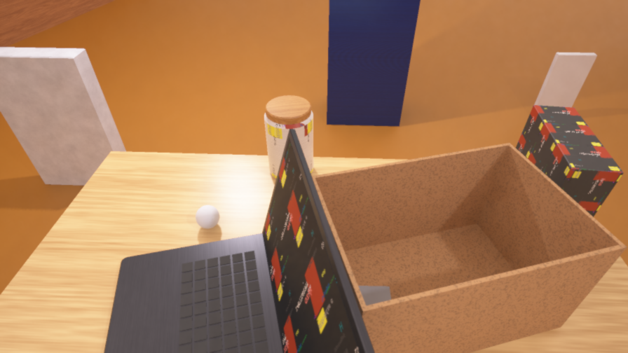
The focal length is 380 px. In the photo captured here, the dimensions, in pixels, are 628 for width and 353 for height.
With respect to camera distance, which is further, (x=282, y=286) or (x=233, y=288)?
(x=233, y=288)

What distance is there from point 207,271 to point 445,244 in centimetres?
38.2

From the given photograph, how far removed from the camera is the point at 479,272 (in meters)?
0.580

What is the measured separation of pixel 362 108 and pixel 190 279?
178.9 centimetres

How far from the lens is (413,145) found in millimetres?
2123

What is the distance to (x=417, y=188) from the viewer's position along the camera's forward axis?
55.9cm

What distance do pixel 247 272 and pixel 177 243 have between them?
5.69 inches

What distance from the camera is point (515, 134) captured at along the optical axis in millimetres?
2200

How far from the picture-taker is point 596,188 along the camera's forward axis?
49.0 cm

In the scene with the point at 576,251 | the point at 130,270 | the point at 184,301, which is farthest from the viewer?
the point at 130,270

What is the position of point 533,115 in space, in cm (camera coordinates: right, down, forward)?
(34.5, -9.7, 59.6)

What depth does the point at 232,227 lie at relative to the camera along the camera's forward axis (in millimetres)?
656

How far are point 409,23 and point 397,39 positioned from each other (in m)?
0.094

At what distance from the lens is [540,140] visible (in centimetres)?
56.6

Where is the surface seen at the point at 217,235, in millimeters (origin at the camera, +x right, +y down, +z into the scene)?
(-163, 100, 642)

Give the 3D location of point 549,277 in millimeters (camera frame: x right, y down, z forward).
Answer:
(252, 108, 405)

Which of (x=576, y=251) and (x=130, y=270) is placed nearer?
(x=576, y=251)

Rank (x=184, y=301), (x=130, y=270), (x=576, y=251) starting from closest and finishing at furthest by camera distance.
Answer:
(x=576, y=251), (x=184, y=301), (x=130, y=270)

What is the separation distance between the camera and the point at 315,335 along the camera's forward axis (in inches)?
14.82

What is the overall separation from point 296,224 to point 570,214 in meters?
0.336

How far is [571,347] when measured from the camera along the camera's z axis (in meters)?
0.494

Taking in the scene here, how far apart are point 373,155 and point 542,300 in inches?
64.45
